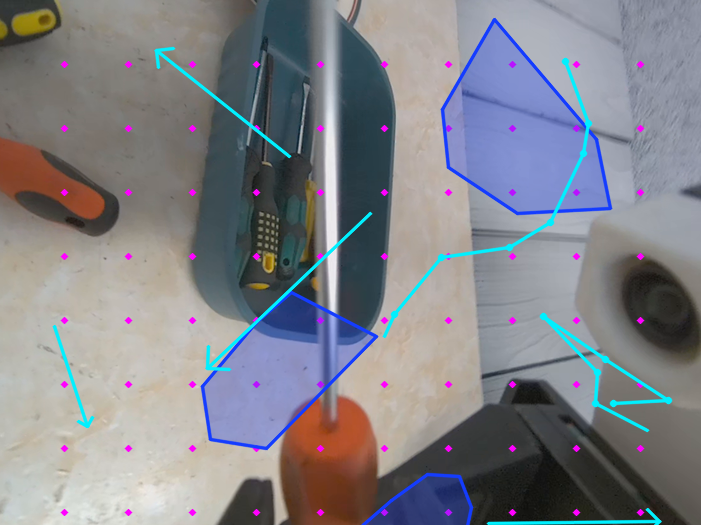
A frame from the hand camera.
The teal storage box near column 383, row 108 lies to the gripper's right.
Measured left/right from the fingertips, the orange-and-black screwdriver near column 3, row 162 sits 0.15 meters left.
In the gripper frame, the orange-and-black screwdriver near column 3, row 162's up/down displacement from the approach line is 0.03 meters up.
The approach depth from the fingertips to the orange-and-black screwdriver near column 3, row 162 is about 0.14 meters.
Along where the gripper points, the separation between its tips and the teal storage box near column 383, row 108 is 0.34 meters.
